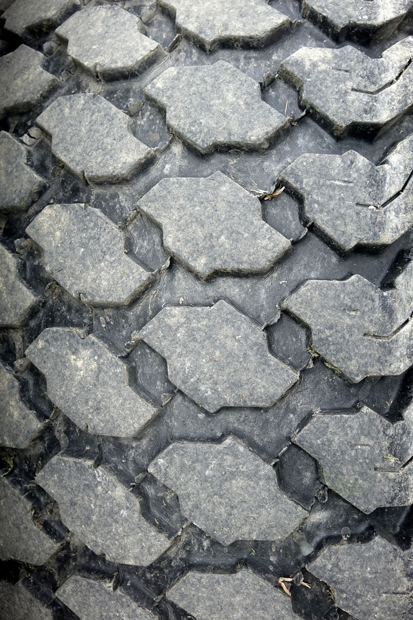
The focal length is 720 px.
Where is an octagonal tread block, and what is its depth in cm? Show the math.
Position in the image: (227, 491)
Edges: (160, 454), (297, 526)
Apparent size = √((297 − 160)² + (526 − 454)²) = 155 px
True size ≈ 5.8 cm
Depth = focal length × true size / apparent size = 720 × 5.8 / 155 = 26.9 cm
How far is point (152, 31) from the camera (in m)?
0.317
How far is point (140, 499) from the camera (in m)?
0.283
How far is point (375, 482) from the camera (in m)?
0.268
